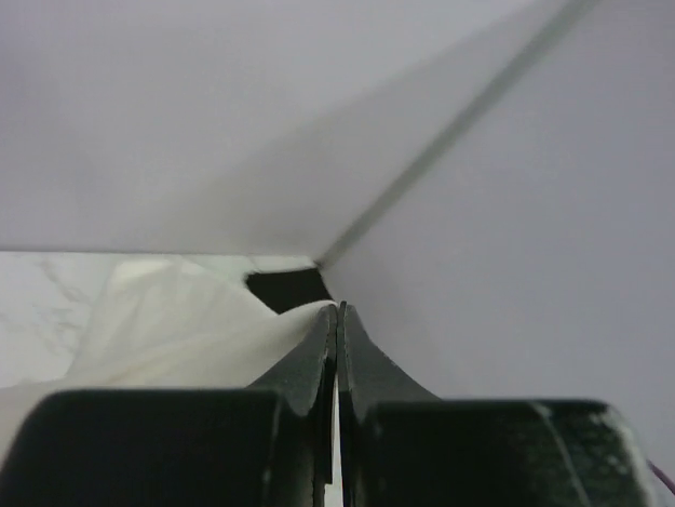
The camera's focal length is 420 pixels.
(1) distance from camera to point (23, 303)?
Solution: about 63.2 centimeters
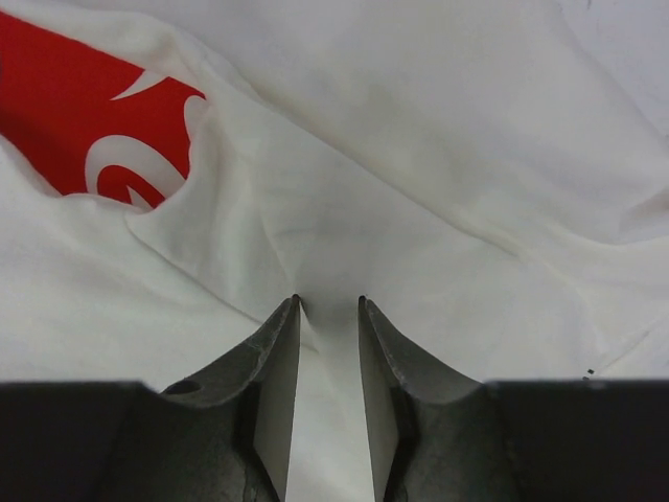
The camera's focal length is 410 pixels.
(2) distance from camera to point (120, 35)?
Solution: about 11.1 centimeters
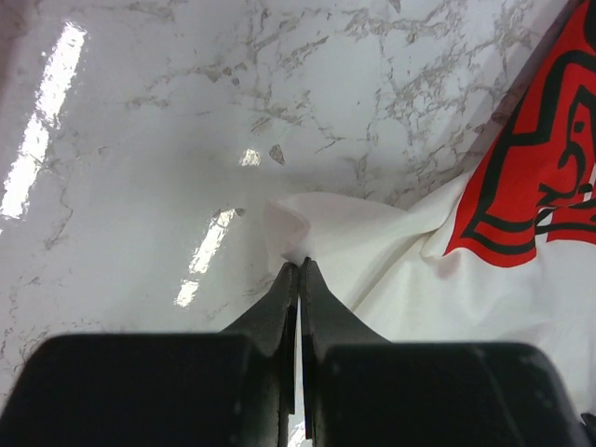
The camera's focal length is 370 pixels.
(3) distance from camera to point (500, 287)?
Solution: about 25.8 centimeters
